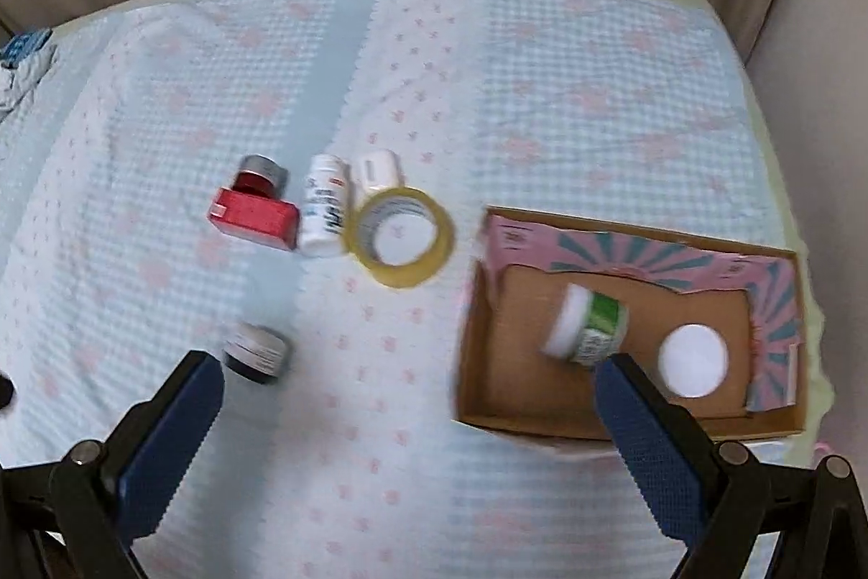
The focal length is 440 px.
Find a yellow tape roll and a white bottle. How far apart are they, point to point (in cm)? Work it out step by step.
Yellow tape roll: at (390, 203), depth ≈ 45.5 cm
White bottle: at (326, 186), depth ≈ 45.2 cm
Gap across the image ≈ 6.9 cm
Depth gap = 45.5 - 45.2 = 0.3 cm
Distance = √(gap across the image² + depth gap²) = √(6.9² + 0.3²) = 6.9 cm
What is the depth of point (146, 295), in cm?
46.9
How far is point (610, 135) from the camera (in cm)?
46.9
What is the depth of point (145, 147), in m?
0.566
